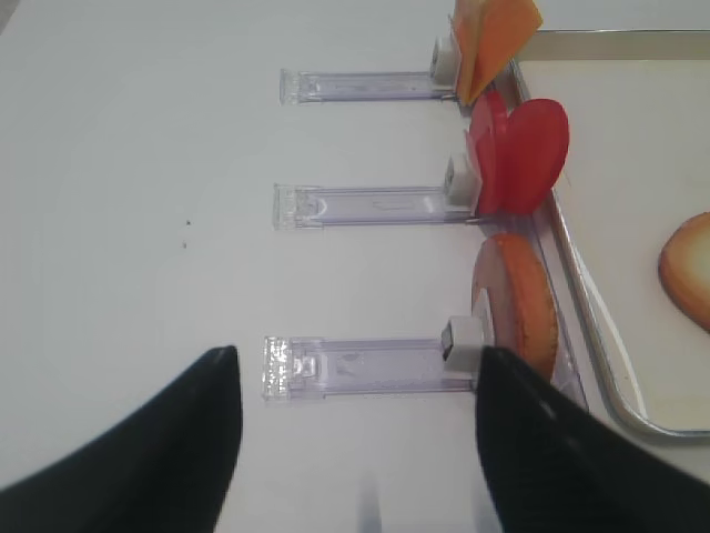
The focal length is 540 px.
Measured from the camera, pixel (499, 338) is 10.7 inches away.
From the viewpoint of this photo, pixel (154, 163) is 17.1 inches away.
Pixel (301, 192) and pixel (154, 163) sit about 4.8 inches from each other.
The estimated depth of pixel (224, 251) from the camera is 15.1 inches.
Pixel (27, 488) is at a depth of 2.6 inches.
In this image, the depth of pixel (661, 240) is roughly 15.2 inches.
